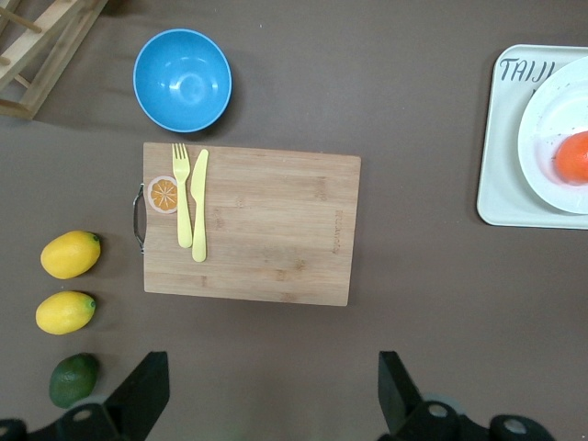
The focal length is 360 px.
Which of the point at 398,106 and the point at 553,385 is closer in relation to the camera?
the point at 398,106

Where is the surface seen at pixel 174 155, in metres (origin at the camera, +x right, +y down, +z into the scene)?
(-0.184, -0.102, 0.531)

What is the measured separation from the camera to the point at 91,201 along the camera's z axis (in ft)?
1.833

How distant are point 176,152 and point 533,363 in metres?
0.674

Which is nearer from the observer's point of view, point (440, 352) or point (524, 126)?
point (524, 126)

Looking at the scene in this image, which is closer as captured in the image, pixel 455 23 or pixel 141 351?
pixel 455 23

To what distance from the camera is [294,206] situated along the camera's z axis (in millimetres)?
543

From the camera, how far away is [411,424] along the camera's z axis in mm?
98

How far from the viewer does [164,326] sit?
591mm

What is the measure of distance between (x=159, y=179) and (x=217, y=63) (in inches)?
7.46

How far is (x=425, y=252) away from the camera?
0.567 meters

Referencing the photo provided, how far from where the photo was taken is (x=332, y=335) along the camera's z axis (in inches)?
23.26

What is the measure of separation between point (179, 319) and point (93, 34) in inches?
17.88

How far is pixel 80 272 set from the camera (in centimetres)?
54.1

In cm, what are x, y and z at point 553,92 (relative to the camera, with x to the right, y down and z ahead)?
(38.1, -19.6, 52.5)

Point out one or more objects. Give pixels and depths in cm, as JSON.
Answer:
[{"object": "dark green fruit", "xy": [74, 379], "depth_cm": 55.1}]

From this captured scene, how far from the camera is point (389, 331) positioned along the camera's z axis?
589 mm

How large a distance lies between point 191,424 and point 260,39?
64.3cm
